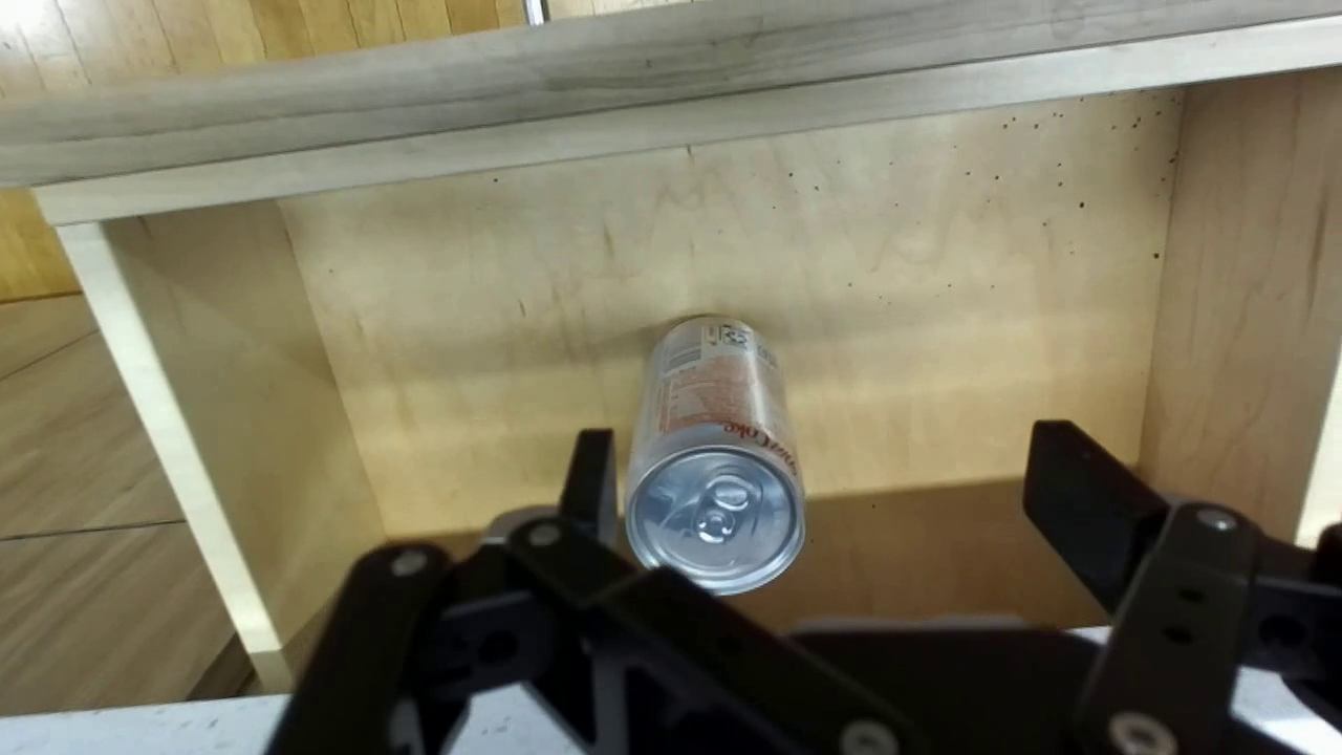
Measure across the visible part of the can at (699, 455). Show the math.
True span ~ 5.0 cm
Opposite edges: (630, 455), (795, 455)
Apparent span = 795 - 630 = 165 px
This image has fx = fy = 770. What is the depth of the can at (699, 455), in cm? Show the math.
Depth = focal length * true span / apparent span = 770 * 5.0 / 165 = 23.3 cm
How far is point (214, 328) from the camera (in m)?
0.261
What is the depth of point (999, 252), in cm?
29.8
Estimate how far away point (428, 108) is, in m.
0.174
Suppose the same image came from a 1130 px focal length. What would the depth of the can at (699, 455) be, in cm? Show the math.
Depth = focal length * true span / apparent span = 1130 * 5.0 / 165 = 34.2 cm
